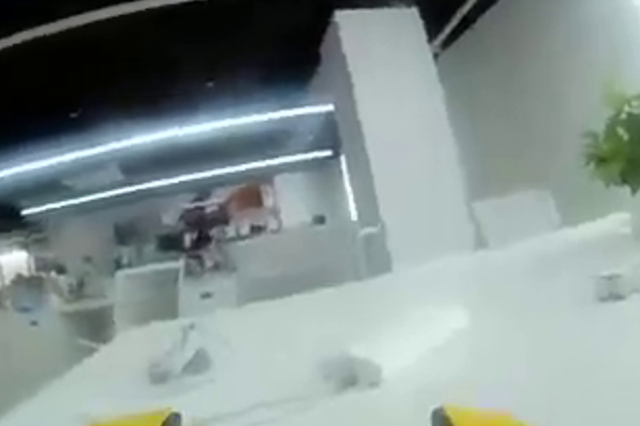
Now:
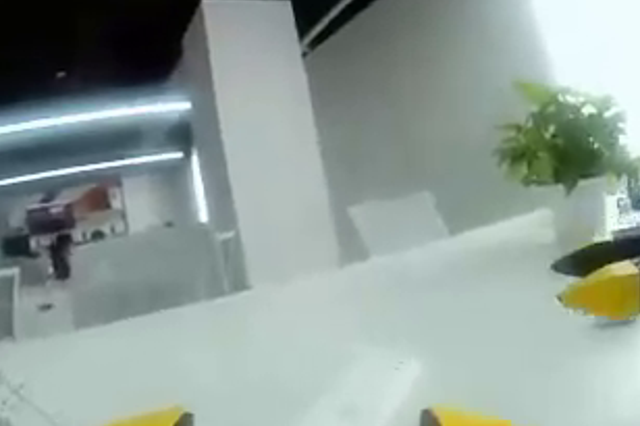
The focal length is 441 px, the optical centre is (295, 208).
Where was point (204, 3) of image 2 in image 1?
[337, 14]
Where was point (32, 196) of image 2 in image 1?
[185, 196]
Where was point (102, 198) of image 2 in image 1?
[255, 196]
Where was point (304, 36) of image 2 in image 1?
[434, 38]
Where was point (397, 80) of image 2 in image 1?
[523, 77]
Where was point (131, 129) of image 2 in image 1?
[279, 132]
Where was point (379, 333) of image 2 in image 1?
[455, 301]
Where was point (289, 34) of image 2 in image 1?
[419, 37]
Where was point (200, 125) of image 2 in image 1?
[344, 126]
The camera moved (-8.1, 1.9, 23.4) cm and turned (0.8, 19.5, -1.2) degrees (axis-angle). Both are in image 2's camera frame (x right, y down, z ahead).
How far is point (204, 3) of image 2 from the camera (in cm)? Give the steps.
In image 1: (337, 14)
Lens distortion: too large to triangulate
Depth ≈ 278.9 cm
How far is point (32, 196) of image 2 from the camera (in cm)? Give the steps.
In image 1: (185, 196)
Lens distortion: too large to triangulate
Depth ≈ 376.8 cm
